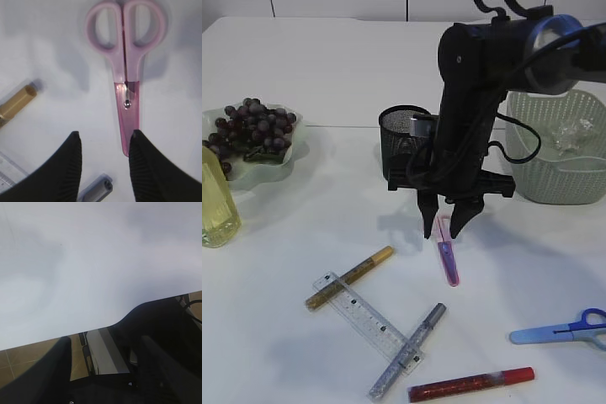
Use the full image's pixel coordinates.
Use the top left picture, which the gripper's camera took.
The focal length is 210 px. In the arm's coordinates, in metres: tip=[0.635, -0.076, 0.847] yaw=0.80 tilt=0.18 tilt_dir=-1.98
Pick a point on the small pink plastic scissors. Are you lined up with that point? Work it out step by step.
Small pink plastic scissors: at (125, 75)
Spot straight below the gripper: (112, 97)
Error right in the image ≈ 0.009 m
Error up in the image ≈ 0.020 m
Image right, in the arm's axes = (cos(yaw), sin(yaw)) = (cos(0.80), sin(0.80)) = (0.697, 0.717)
Image up, in the arm's axes = (-sin(yaw), cos(yaw)) = (-0.717, 0.697)
Move = error right · image right + error up · image up = 0.009 · (0.697, 0.717) + 0.020 · (-0.717, 0.697) = (-0.008, 0.020) m
Target = tip + move = (0.635, -0.076) + (-0.008, 0.020) = (0.627, -0.056) m
Length of the move = √((-0.008)² + 0.020²) = 0.022 m
Lined up (within 0.02 m)? 0.022 ≥ 0.02, so no
